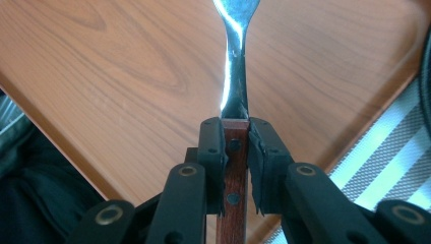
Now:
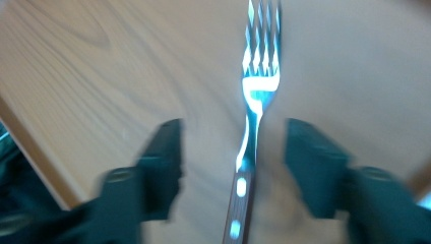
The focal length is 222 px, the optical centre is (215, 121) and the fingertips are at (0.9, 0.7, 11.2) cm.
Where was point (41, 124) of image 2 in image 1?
[50, 103]
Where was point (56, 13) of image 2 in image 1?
[53, 1]
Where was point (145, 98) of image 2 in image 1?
[141, 71]
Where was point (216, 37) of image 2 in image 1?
[198, 12]
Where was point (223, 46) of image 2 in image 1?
[204, 19]
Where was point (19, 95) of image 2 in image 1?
[27, 78]
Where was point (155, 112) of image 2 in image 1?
[150, 83]
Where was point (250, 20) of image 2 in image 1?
out of view
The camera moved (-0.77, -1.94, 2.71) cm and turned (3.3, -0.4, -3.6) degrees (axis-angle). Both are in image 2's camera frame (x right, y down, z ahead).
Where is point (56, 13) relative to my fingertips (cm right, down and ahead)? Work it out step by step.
Match in image 1: (53, 1)
Lens distortion: small
With the camera's turn undone = (53, 1) rotated by (-3.3, 0.4, 3.6) degrees = (67, 8)
Shift in x = 67 - 56 = 11 px
Pixels from centre = 67 - 215 = -148 px
Depth = (focal length * move right - pixels from centre * move ahead) / shift = (222 * (-0.77) - (-148) * 2.71) / 11 = (-170.94 - (-401.08)) / 11 = 230.14 / 11 = 20.9 cm
Right of the camera ≈ -15.1 cm
Down from the camera ≈ -10.3 cm
Offset = (right, down, depth) - fingertips = (-15.1, -10.3, 20.9) - (0.9, 0.7, 11.2) = (-16.0, -11.0, 9.7) cm
Is that point where the fingertips would close? no
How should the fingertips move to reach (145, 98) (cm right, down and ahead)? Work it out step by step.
Match in image 1: (141, 71)
Lens distortion: small
With the camera's turn undone = (141, 71) rotated by (-3.3, 0.4, 3.6) degrees = (146, 80)
Shift in y = 80 - 98 = -18 px
Pixels from centre = 80 - 121 = -41 px
Depth = (focal length * move down - pixels from centre * move ahead) / shift = (222 * (-1.94) - (-41) * 2.71) / (-18) = (-430.68 - (-111.11)) / (-18) = -319.57 / (-18) = 17.8 cm
Right of the camera = (x - centre x) * depth / focal length = (145 - 215) * 17.8 / 222 = -5.6 cm
Down from the camera = (y - centre y) * depth / focal length = (98 - 121) * 17.8 / 222 = -1.8 cm
Offset = (right, down, depth) - fingertips = (-5.6, -1.8, 17.8) - (0.9, 0.7, 11.2) = (-6.5, -2.5, 6.6) cm
Is that point where the fingertips would close? no
